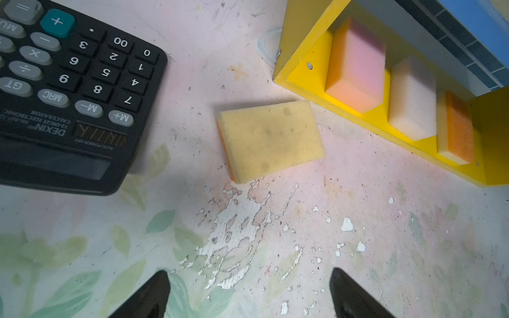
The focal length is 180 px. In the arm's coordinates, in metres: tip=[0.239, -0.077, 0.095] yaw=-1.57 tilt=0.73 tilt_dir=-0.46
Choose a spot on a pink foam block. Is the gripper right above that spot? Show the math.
Pink foam block: at (355, 63)
Spot straight below the gripper: (211, 245)
Gap right in the picture ≈ 0.164 m
Gap up in the picture ≈ 0.202 m
Picture right, in the arm's axes = (cos(yaw), sin(yaw)) = (cos(-1.57), sin(-1.57)) = (0.001, -1.000)
Picture up, in the arm's axes = (-sin(yaw), cos(yaw)) = (1.000, 0.001)
Move = gap right × picture right + gap up × picture up = 0.164 × (0.001, -1.000) + 0.202 × (1.000, 0.001) = (0.202, -0.164) m
Goal = tip + move = (0.239, -0.077) + (0.202, -0.164) = (0.441, -0.241) m
Length of the move = √(0.202² + (-0.164)²) = 0.260 m
Lined up (within 0.02 m)? 0.260 ≥ 0.02, so no
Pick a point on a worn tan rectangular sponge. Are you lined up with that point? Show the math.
Worn tan rectangular sponge: at (271, 140)
Spot straight below the gripper: (211, 245)
Gap right in the picture ≈ 0.056 m
Gap up in the picture ≈ 0.100 m
Picture right, in the arm's axes = (cos(yaw), sin(yaw)) = (cos(-1.57), sin(-1.57)) = (0.001, -1.000)
Picture up, in the arm's axes = (-sin(yaw), cos(yaw)) = (1.000, 0.001)
Move = gap right × picture right + gap up × picture up = 0.056 × (0.001, -1.000) + 0.100 × (1.000, 0.001) = (0.100, -0.056) m
Goal = tip + move = (0.239, -0.077) + (0.100, -0.056) = (0.339, -0.133) m
Length of the move = √(0.100² + (-0.056)²) = 0.115 m
Lined up (within 0.02 m)? 0.115 ≥ 0.02, so no
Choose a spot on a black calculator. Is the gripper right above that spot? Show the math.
Black calculator: at (68, 83)
Spot straight below the gripper: (211, 245)
Gap right in the picture ≈ -0.116 m
Gap up in the picture ≈ 0.122 m
Picture right, in the arm's axes = (cos(yaw), sin(yaw)) = (cos(-1.57), sin(-1.57)) = (0.001, -1.000)
Picture up, in the arm's axes = (-sin(yaw), cos(yaw)) = (1.000, 0.001)
Move = gap right × picture right + gap up × picture up = -0.116 × (0.001, -1.000) + 0.122 × (1.000, 0.001) = (0.122, 0.116) m
Goal = tip + move = (0.239, -0.077) + (0.122, 0.116) = (0.361, 0.039) m
Length of the move = √(0.122² + 0.116²) = 0.168 m
Lined up (within 0.02 m)? 0.168 ≥ 0.02, so no
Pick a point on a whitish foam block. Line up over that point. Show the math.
Whitish foam block: at (413, 96)
Spot straight below the gripper: (211, 245)
Gap right in the picture ≈ 0.285 m
Gap up in the picture ≈ 0.187 m
Picture right, in the arm's axes = (cos(yaw), sin(yaw)) = (cos(-1.57), sin(-1.57)) = (0.001, -1.000)
Picture up, in the arm's axes = (-sin(yaw), cos(yaw)) = (1.000, 0.001)
Move = gap right × picture right + gap up × picture up = 0.285 × (0.001, -1.000) + 0.187 × (1.000, 0.001) = (0.187, -0.285) m
Goal = tip + move = (0.239, -0.077) + (0.187, -0.285) = (0.426, -0.362) m
Length of the move = √(0.187² + (-0.285)²) = 0.341 m
Lined up before moving (within 0.02 m)? 0.341 ≥ 0.02, so no
